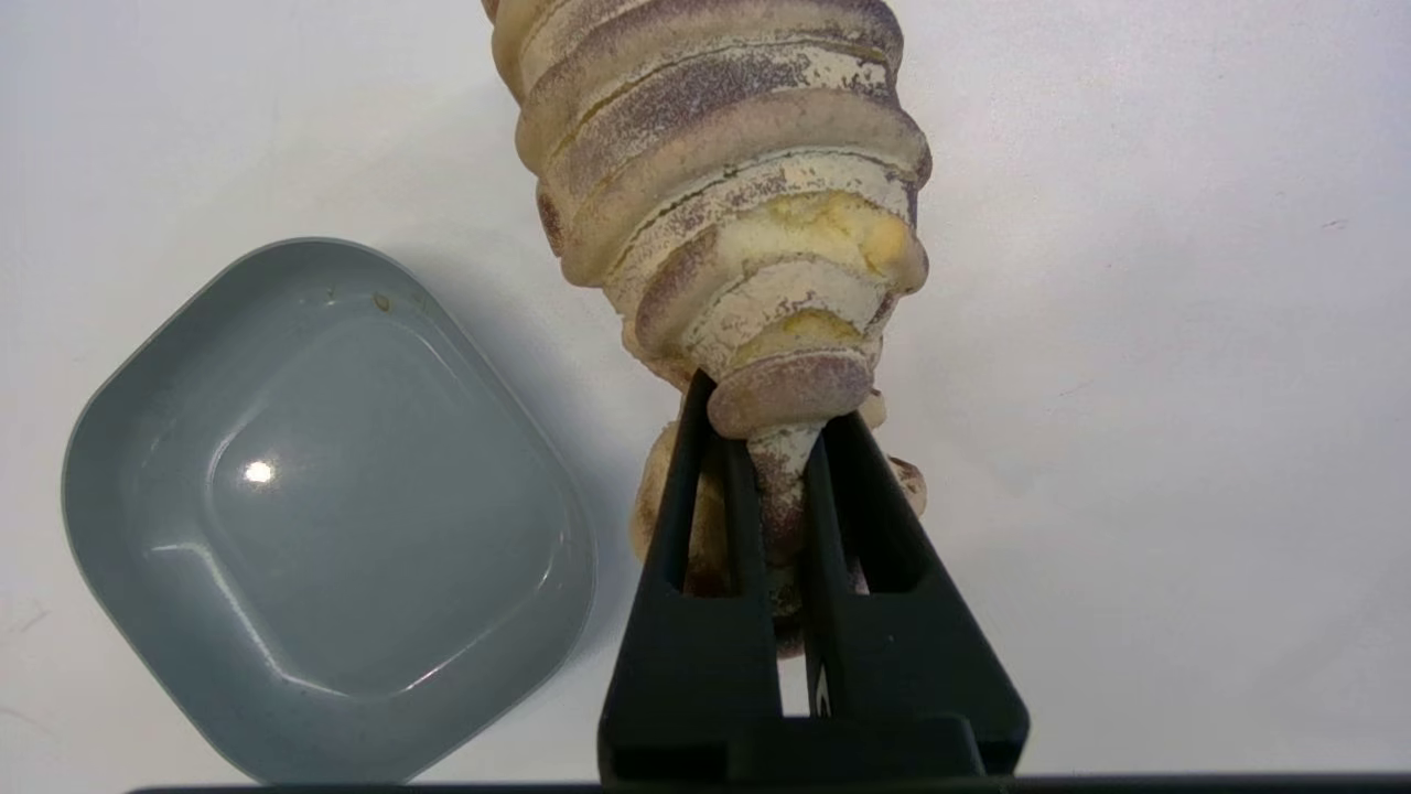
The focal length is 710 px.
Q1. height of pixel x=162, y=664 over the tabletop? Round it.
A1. It's 1 inch up.

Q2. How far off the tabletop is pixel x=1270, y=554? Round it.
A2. Its height is 0 inches.

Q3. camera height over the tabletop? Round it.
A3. It's 8 inches up.

